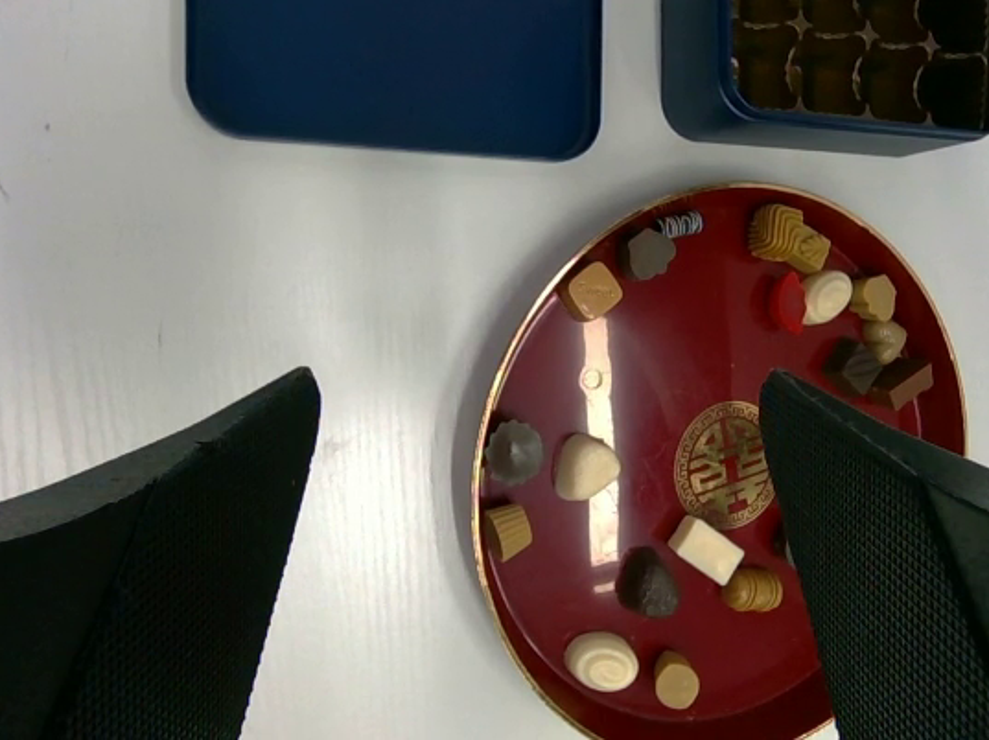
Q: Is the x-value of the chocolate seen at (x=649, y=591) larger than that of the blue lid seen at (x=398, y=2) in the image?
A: Yes.
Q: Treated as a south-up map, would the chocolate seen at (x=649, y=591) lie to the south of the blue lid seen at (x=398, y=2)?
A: No.
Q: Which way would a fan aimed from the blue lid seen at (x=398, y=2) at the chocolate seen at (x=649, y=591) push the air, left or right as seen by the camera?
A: Right.
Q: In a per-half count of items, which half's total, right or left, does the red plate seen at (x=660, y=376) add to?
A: Right.
